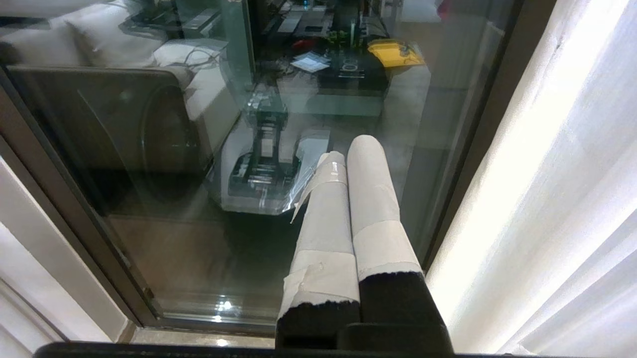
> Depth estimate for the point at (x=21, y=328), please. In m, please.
0.980 meters
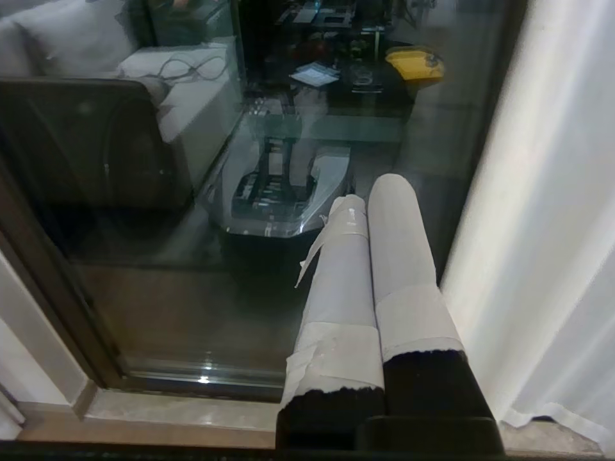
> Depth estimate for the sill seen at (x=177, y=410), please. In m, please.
1.309 meters
